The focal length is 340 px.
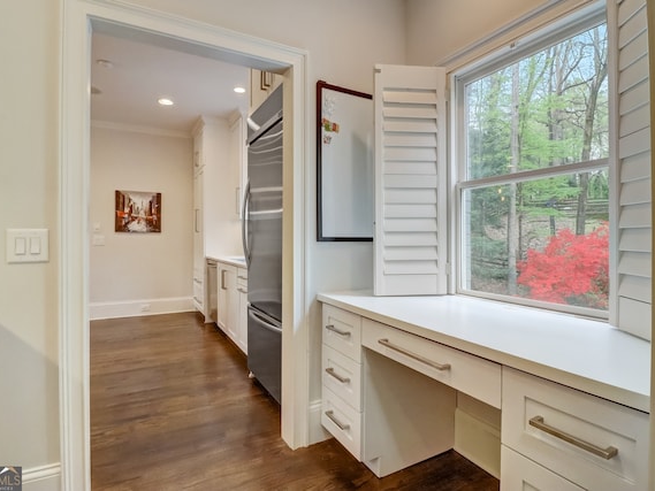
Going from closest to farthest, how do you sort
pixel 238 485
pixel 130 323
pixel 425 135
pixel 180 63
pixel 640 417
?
pixel 640 417 → pixel 238 485 → pixel 425 135 → pixel 180 63 → pixel 130 323

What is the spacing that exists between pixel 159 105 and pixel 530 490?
4718mm

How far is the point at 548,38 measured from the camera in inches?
61.4

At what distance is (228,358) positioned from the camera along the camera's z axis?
10.4 feet

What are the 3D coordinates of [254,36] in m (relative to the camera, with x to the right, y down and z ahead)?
(-0.36, -1.03, 1.68)

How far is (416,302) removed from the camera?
168 centimetres

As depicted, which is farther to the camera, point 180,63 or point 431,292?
point 180,63

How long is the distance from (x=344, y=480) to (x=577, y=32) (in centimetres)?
220

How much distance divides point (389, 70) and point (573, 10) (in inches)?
30.2

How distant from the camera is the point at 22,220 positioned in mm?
1276

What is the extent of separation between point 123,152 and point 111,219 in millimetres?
970

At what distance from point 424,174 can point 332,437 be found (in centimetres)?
154

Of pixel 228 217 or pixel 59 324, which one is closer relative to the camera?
pixel 59 324

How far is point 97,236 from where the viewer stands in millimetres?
4697

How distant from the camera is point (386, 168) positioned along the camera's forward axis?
181 centimetres

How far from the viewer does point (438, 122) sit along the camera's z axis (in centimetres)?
185

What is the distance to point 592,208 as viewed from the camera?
144 cm

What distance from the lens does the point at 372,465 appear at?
5.40ft

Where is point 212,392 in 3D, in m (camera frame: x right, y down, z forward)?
(-0.84, 1.07, 2.47)

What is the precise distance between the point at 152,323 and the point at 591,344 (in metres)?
4.59

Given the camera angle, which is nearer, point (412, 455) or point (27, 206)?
point (27, 206)

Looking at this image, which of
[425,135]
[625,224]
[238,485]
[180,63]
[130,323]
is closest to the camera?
[625,224]

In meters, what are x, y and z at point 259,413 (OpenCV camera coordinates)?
(-0.44, 1.08, 2.20)
